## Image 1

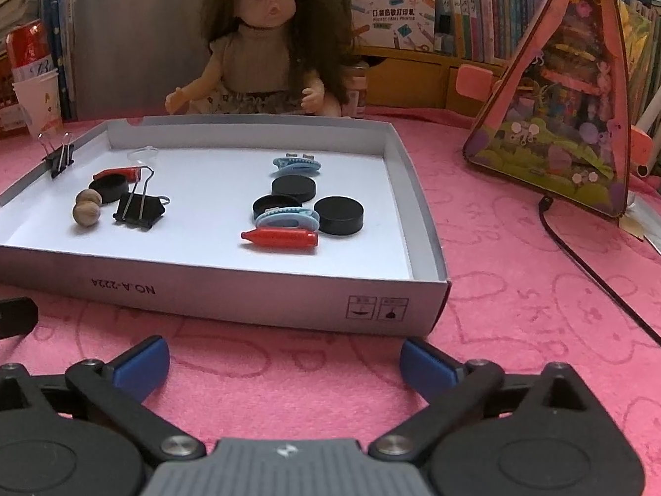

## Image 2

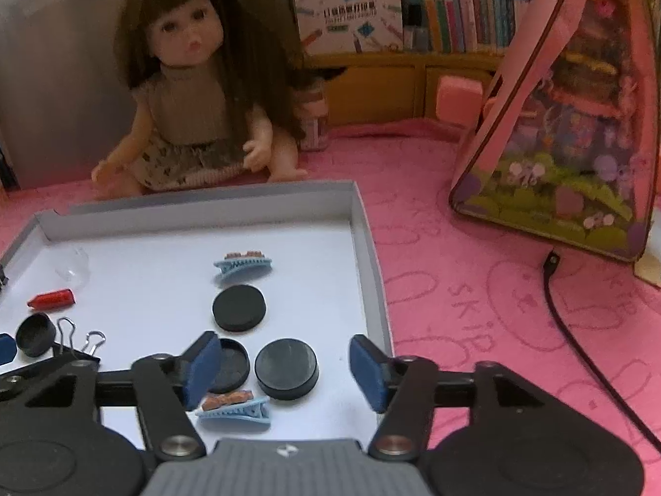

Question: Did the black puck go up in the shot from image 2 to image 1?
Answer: Yes

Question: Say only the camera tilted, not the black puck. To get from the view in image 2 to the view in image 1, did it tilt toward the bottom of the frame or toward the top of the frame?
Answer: Toward the bottom of the frame

